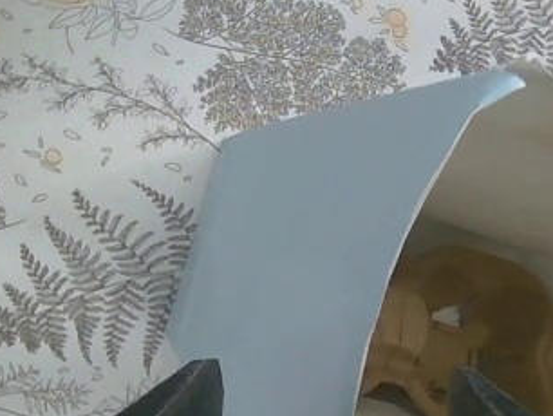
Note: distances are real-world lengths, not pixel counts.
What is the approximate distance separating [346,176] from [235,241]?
0.099 m

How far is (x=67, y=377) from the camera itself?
36.7 cm

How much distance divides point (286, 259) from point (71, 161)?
194 mm

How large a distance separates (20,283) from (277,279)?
0.649 ft

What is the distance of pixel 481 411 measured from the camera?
0.360 ft

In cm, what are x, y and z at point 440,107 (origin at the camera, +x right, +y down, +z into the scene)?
(3.5, -2.1, 15.2)

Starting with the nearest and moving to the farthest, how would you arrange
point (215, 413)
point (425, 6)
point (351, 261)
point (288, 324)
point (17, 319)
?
1. point (215, 413)
2. point (351, 261)
3. point (288, 324)
4. point (17, 319)
5. point (425, 6)

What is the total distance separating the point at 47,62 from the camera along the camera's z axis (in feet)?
1.200

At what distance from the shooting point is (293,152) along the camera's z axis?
0.243m

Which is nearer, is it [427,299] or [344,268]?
[344,268]

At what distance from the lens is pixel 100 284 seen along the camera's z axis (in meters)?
0.372

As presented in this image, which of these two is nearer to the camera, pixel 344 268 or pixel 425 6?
pixel 344 268

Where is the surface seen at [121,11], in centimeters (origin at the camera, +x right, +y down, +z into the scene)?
(-7.6, -9.7, 37.5)

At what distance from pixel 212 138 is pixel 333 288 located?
0.232 meters

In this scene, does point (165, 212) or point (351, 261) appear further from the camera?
point (165, 212)

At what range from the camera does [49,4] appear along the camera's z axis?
1.202 ft

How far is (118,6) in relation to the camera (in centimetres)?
37.5

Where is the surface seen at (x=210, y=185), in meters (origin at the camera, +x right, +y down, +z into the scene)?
(-0.033, -0.011, 0.376)

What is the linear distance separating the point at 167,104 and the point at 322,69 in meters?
0.088

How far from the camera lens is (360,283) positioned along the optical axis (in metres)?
0.152

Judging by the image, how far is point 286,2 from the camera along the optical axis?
1.306 ft

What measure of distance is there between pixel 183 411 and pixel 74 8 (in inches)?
11.74

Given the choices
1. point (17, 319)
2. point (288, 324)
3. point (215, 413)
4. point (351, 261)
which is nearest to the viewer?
point (215, 413)
